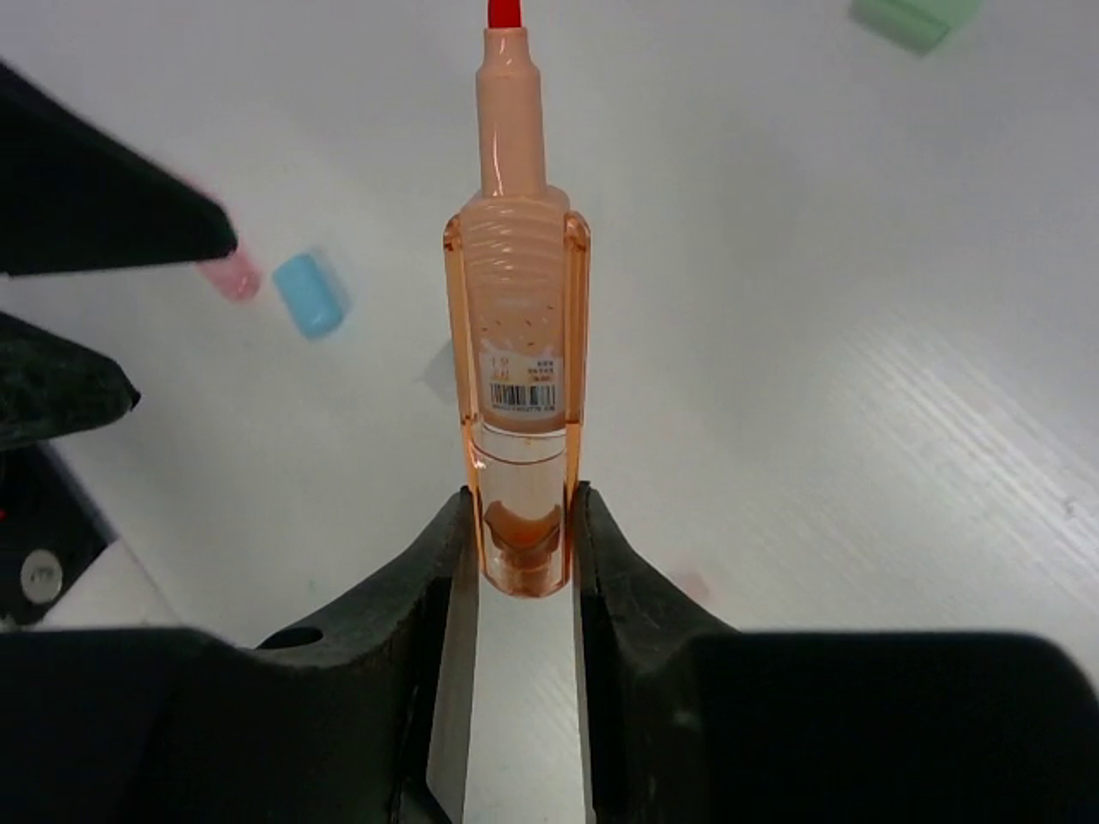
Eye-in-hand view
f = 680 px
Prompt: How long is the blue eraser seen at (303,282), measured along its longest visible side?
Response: 4.2 centimeters.

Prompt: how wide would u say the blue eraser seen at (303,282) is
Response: 2.5 centimeters.

